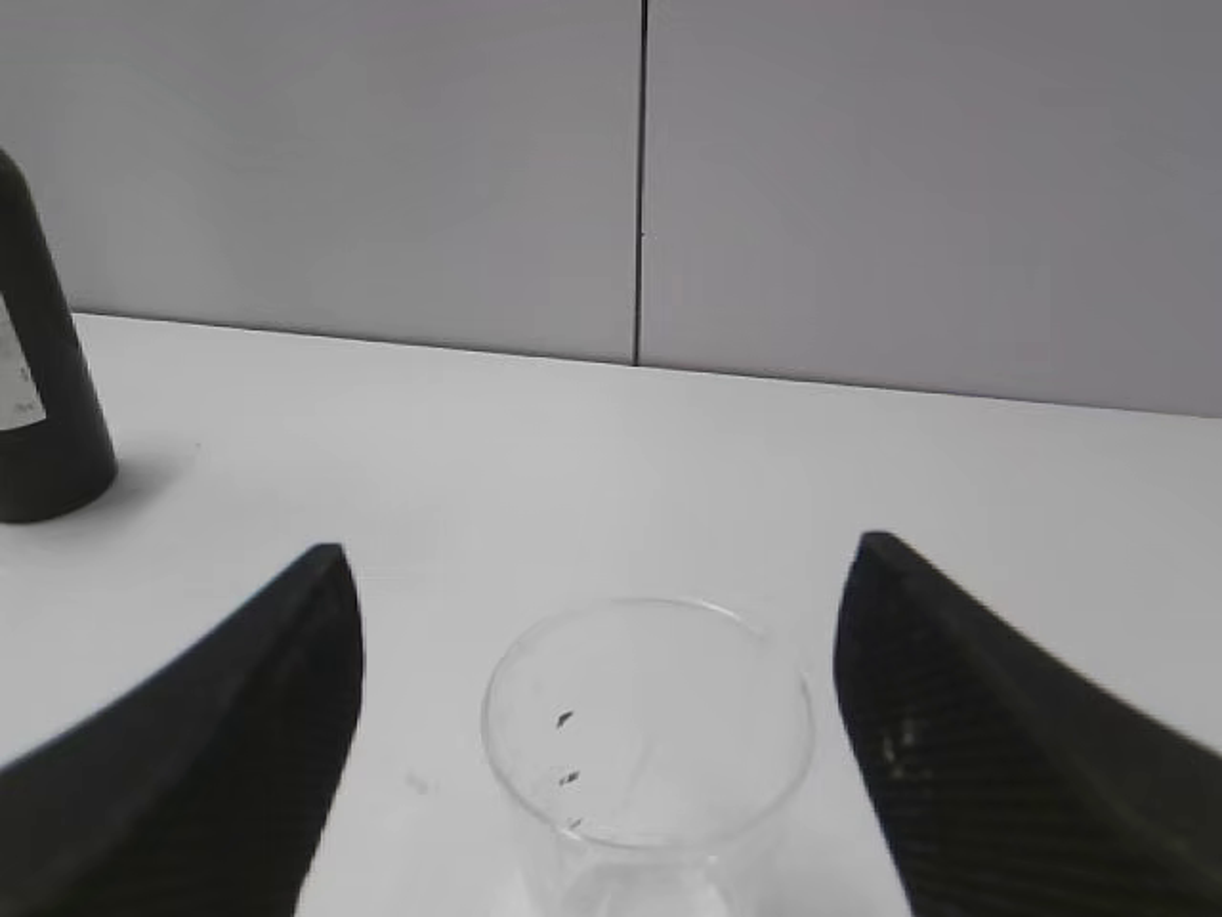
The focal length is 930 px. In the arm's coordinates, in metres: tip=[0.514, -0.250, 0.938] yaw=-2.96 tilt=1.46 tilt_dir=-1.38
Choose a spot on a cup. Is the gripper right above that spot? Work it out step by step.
Cup: pixel (648, 734)
Going straight down, the gripper lands: below the image
Gap right in the image ≈ 0.009 m
Gap up in the image ≈ 0.119 m
Image right, in the arm's axes = (cos(yaw), sin(yaw)) = (cos(-2.96), sin(-2.96)) = (-0.984, -0.181)
Image up, in the arm's axes = (-sin(yaw), cos(yaw)) = (0.181, -0.984)
Move = gap right × image right + gap up × image up = 0.009 × (-0.984, -0.181) + 0.119 × (0.181, -0.984) = (0.013, -0.119) m
New position = tip + move = (0.514, -0.250) + (0.013, -0.119) = (0.527, -0.369) m
Distance to move = √(0.013² + (-0.119)²) = 0.120 m
Lined up (within 0.02 m)? 0.120 ≥ 0.02, so no
